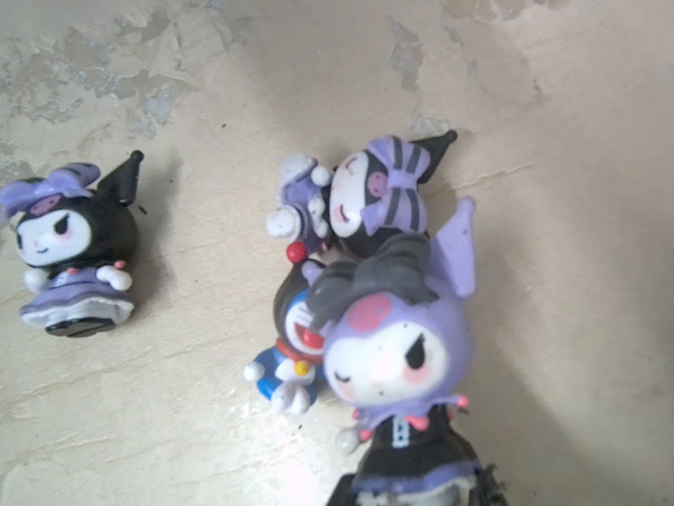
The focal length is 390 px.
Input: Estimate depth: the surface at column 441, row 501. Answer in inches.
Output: 2.9in
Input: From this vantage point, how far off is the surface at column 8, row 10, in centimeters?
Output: 28.1cm
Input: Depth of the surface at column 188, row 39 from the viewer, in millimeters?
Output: 227mm
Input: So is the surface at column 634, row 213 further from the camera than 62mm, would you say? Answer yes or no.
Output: yes
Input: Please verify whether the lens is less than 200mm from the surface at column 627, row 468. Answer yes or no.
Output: yes
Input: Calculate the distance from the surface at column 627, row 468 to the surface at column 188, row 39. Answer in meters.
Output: 0.261m
